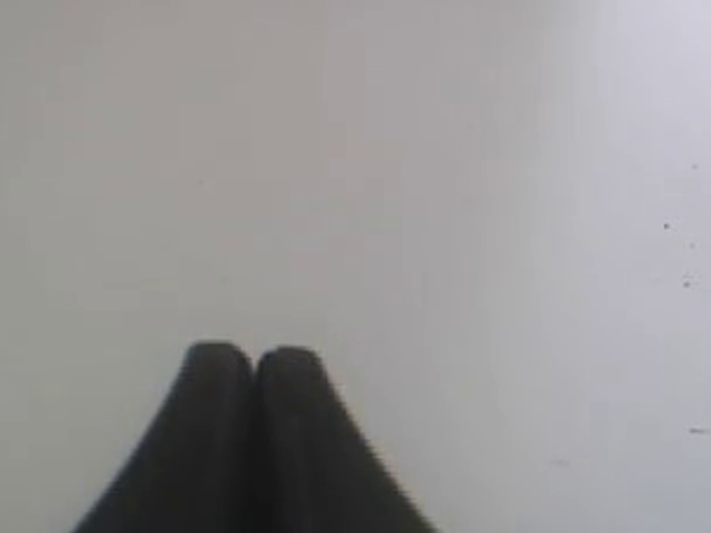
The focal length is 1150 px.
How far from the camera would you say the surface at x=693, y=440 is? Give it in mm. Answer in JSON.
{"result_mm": 333}

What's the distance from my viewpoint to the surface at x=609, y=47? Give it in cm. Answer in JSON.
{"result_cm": 48.2}

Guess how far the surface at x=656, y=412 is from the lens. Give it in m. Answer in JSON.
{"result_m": 0.339}

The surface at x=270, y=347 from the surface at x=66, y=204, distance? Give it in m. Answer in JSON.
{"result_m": 0.090}

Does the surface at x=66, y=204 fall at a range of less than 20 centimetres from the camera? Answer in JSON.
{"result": false}

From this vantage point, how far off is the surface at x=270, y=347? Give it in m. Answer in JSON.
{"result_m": 0.341}

